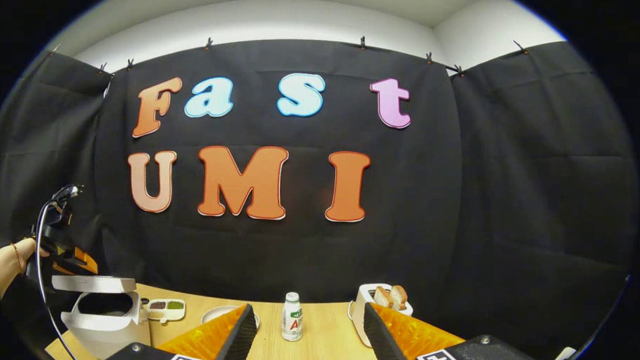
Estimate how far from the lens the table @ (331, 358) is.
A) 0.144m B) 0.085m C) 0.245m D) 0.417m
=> D
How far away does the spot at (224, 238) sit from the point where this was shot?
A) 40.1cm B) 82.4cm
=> B
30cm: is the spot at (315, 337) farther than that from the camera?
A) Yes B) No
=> A
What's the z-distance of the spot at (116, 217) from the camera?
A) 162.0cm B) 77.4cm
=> B
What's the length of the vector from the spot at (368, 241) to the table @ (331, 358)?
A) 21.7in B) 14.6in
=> A
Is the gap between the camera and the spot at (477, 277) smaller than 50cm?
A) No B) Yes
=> A
